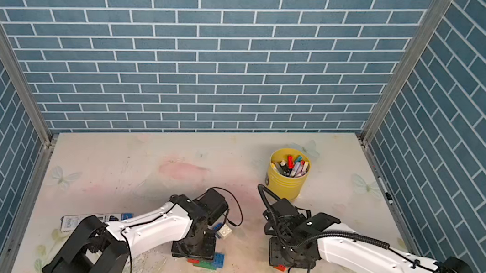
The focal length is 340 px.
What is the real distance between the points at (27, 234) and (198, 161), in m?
0.579
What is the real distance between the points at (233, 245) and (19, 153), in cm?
74.5
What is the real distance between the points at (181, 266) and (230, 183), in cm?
32.8
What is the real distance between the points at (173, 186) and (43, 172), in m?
0.452
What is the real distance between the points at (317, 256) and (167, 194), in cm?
55.0
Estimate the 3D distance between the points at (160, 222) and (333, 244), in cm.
30.4
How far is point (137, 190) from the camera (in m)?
1.079
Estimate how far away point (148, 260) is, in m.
0.932
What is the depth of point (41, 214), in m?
1.025
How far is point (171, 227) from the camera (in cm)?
60.4
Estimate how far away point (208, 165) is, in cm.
115.9
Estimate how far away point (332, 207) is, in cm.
104.6
